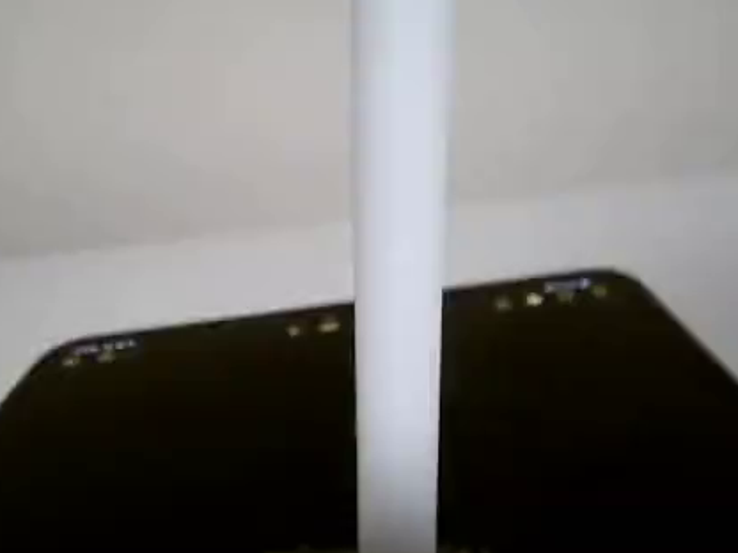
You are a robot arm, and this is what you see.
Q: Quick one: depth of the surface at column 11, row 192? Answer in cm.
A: approx. 34.8 cm
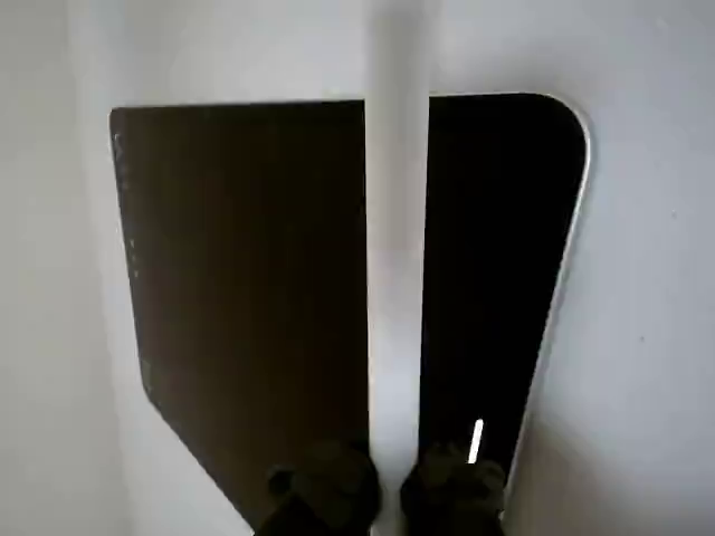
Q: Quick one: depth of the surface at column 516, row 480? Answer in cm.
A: approx. 8.6 cm
